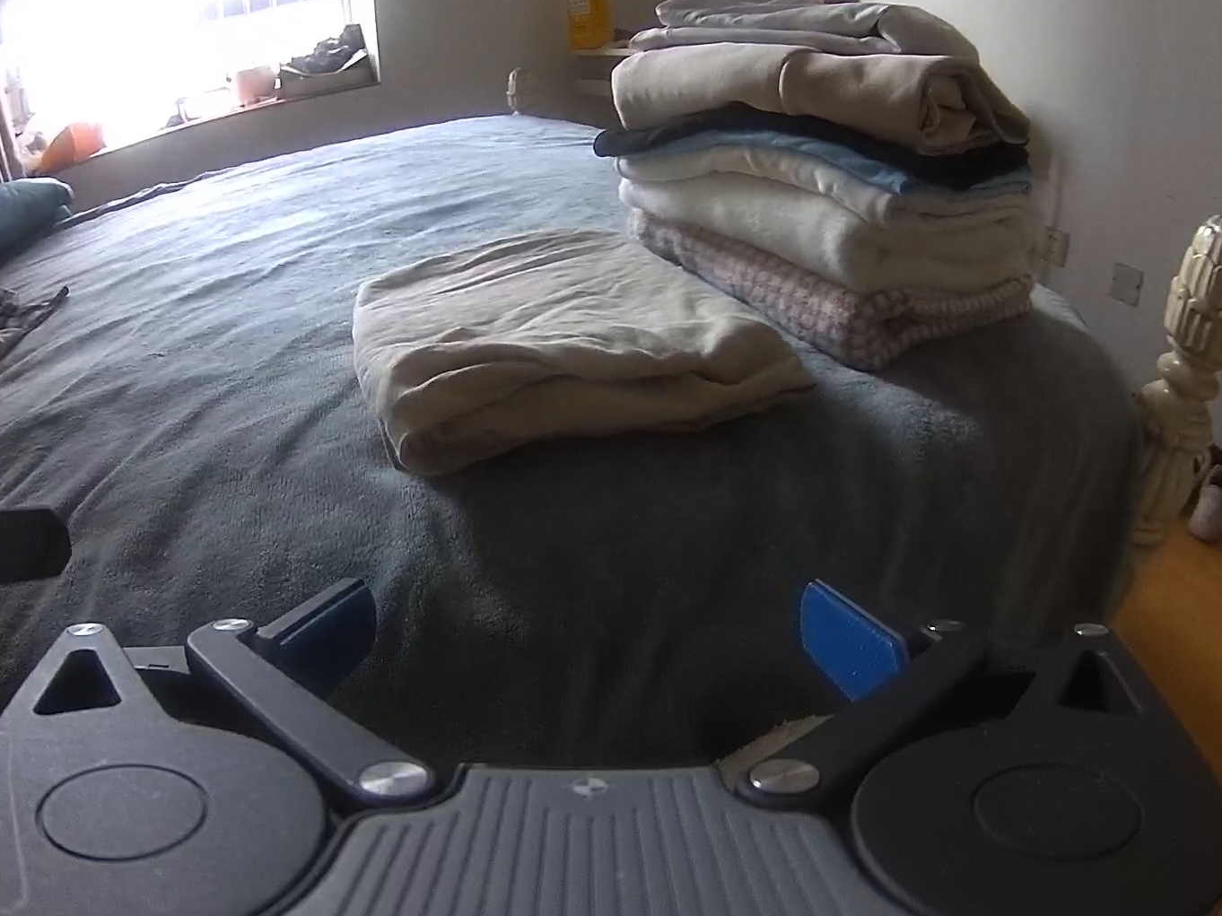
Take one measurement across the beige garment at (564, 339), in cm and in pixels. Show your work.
Physical span ≈ 21.2 cm
Edges: (358, 376), (747, 307)
Span in pixels = √((747 - 358)² + (376 - 307)²) = 395 px
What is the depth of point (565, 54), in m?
2.112
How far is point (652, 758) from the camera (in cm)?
25.3
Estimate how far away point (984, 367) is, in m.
0.390
